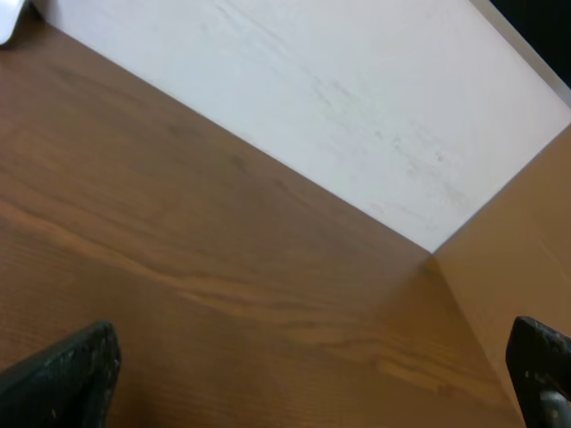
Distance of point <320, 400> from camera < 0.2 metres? no
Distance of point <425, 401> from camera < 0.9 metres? yes
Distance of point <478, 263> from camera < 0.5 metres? no
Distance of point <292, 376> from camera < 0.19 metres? no
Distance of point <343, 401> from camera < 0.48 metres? yes
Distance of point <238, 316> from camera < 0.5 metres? yes
